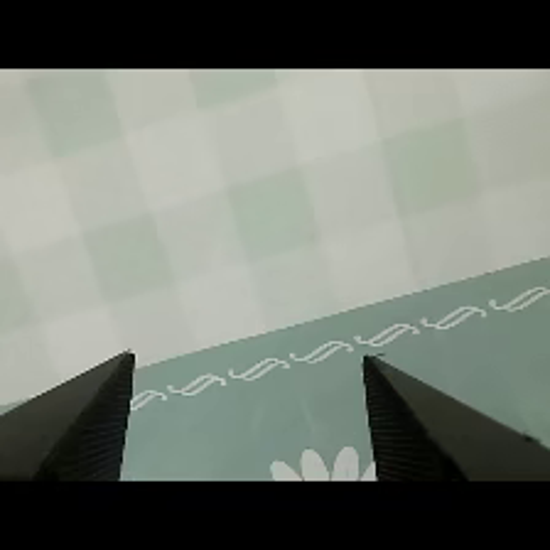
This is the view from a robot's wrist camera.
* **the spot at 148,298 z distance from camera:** 30 centimeters
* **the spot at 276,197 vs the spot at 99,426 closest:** the spot at 99,426
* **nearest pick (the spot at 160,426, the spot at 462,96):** the spot at 462,96
